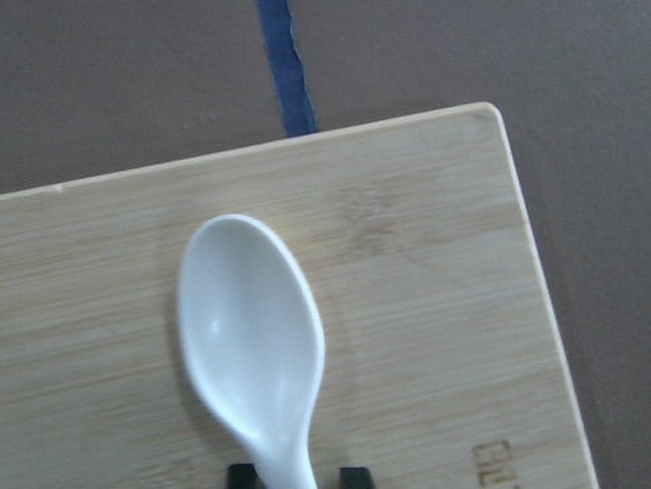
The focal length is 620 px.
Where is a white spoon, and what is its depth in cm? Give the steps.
Position in the image: (252, 336)
Opposite edges: (181, 351), (325, 351)
Size in the image = 325 - 181 = 144 px
True size ≈ 3.6 cm
Distance from the camera = focal length * true size / size in the image = 620 * 3.6 / 144 = 15.5 cm
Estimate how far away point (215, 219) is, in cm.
16.0
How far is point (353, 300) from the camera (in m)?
0.166
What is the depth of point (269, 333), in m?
0.155
